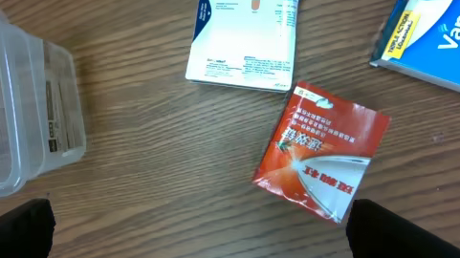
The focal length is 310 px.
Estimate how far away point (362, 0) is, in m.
0.254
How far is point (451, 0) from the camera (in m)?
0.210
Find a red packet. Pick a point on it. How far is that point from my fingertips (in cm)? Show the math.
Where the fingertips would meet: at (195, 216), depth ~ 9.5 cm
Red packet: at (329, 132), depth ~ 22.8 cm
Forward = object depth - fingertip depth = 22.8 - 9.5 = 13.3 cm
Right of the fingertips ~ 9.8 cm
Down from the fingertips ~ -1.3 cm
Straight-line distance = sqrt(forward**2 + right**2 + down**2) = sqrt(13.3**2 + 9.8**2 + (-1.3)**2) = 16.6 cm
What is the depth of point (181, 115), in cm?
28.4
